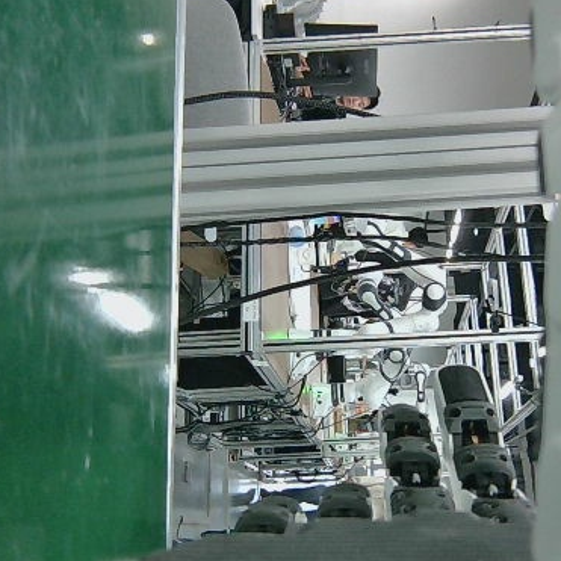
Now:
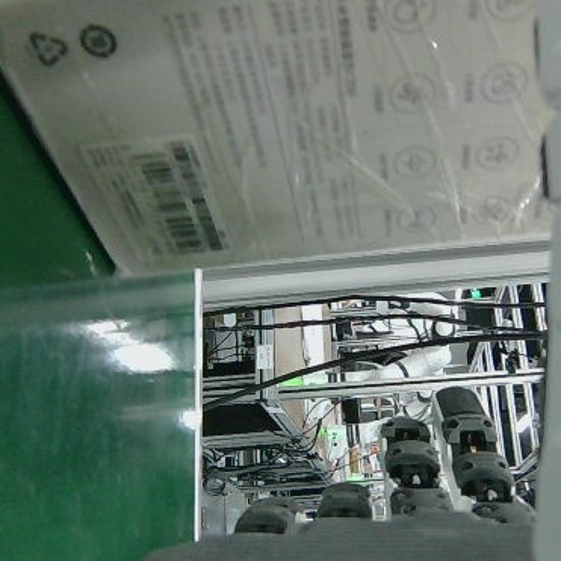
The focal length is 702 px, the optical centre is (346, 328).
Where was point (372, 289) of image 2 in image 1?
[354, 206]
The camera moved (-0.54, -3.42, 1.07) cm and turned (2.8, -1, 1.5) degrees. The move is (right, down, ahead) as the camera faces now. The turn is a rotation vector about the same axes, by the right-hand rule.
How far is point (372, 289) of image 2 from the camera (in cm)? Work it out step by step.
Match in image 1: (354, 206)
Lens distortion: small
With the camera's turn undone = (354, 206) rotated by (-2.8, 1, -1.5) degrees = (363, 241)
Shift in y = 241 - 289 = -48 px
Pixels from centre = 241 - 328 = -87 px
Depth = (focal length × move down - pixels from centre × move ahead) / shift = (702 × (-3.42) - (-87) × 1.07) / (-48) = (-2400.84 - (-93.09)) / (-48) = -2307.75 / (-48) = 48.1 cm
